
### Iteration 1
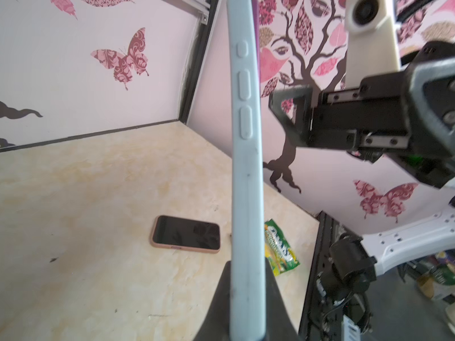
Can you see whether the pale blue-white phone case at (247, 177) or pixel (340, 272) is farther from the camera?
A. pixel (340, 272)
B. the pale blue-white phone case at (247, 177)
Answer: A.
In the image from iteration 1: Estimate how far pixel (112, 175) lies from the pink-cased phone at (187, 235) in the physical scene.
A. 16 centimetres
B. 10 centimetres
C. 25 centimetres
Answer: C.

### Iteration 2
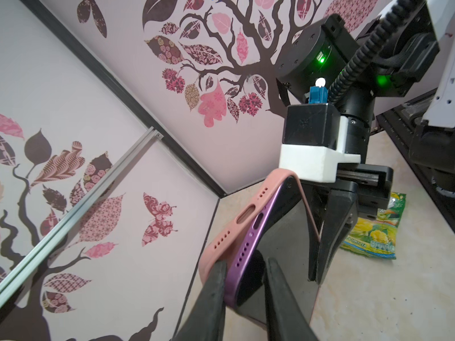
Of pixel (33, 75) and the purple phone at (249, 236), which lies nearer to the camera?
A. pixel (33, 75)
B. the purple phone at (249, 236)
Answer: B.
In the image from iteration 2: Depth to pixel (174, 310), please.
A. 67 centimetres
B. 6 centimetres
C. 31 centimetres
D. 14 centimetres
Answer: A.
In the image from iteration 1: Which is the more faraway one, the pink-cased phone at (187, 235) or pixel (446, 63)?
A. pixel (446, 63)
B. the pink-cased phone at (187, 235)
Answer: B.
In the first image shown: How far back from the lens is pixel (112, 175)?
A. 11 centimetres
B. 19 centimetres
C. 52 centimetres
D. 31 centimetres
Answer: C.
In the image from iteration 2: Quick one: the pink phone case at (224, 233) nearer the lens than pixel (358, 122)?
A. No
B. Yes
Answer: B.
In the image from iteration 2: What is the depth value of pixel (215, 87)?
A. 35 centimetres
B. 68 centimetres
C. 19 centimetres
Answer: B.
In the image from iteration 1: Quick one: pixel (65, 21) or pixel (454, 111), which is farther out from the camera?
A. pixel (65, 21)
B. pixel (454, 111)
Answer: A.
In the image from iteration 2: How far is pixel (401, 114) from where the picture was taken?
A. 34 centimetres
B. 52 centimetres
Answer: B.
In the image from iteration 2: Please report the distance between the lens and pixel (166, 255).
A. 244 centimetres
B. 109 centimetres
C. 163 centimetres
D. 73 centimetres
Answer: D.
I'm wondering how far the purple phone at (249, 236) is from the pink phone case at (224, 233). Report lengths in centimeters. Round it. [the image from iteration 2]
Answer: 2 centimetres
